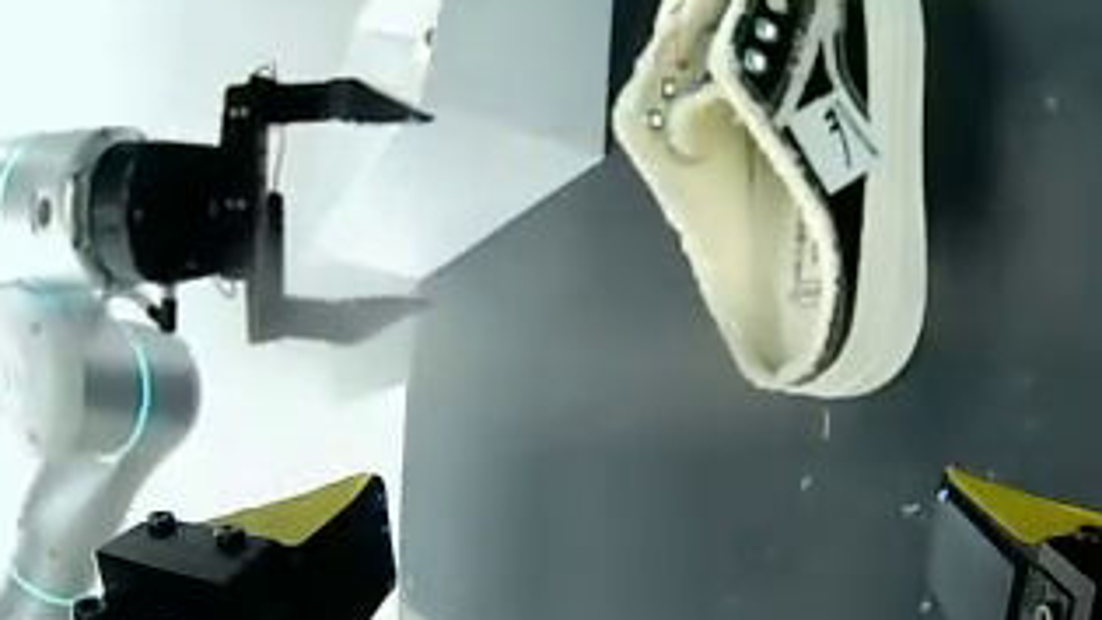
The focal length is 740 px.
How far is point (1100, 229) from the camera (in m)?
0.23
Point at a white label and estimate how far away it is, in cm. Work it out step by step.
Location: (837, 141)
Endpoints: (812, 102), (858, 177)
Span in pixels = sqrt((858 - 812)^2 + (177 - 102)^2) = 88 px
Real span: about 3.5 cm
Distance = focal length * real span / span in pixels = 740 * 3.5 / 88 = 29.4 cm
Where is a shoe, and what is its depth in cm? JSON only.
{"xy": [774, 99], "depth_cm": 27.4}
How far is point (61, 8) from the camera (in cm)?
121.6
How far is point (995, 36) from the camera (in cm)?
28.5
